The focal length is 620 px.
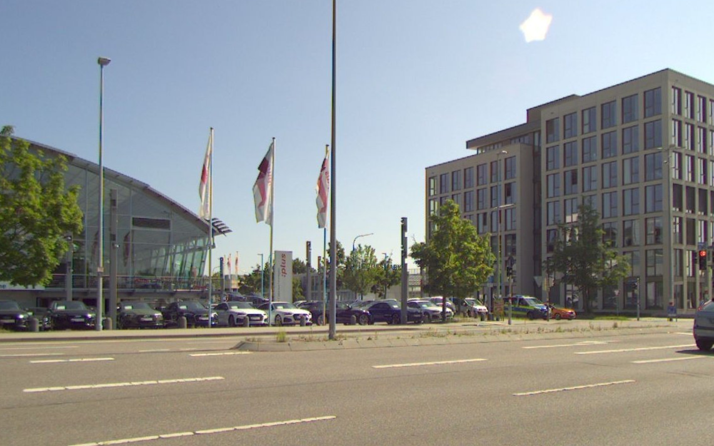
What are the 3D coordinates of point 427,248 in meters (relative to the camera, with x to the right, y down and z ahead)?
(4.01, 1.45, 35.38)

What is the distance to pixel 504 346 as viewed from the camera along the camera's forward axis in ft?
51.2

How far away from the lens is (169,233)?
45150mm

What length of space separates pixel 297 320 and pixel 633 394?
21.3 metres

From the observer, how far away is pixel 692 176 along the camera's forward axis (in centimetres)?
7414

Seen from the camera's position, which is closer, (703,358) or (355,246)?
(703,358)

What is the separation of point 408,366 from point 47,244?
17.5 meters

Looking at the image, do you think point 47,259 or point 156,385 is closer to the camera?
point 156,385

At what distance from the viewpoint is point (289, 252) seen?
124 feet

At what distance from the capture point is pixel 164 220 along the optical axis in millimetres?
45273

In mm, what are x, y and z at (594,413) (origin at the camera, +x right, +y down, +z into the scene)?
(2854, 2214, 7368)

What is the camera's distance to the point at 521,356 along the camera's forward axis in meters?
13.3

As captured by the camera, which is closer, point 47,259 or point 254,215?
point 47,259

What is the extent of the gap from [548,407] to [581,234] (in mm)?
61816

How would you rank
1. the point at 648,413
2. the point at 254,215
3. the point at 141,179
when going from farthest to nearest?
the point at 141,179
the point at 254,215
the point at 648,413

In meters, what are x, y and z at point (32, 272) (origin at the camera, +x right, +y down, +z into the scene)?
(-12.76, 1.84, 23.62)

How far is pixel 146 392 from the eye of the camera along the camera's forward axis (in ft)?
26.7

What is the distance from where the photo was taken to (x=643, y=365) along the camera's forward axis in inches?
479

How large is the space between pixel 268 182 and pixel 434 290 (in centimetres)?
1127

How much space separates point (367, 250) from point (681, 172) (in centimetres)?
4052

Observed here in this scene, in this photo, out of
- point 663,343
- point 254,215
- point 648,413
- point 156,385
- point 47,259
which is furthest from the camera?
point 254,215

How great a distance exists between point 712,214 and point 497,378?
77.7 metres

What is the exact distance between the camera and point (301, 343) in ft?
46.7
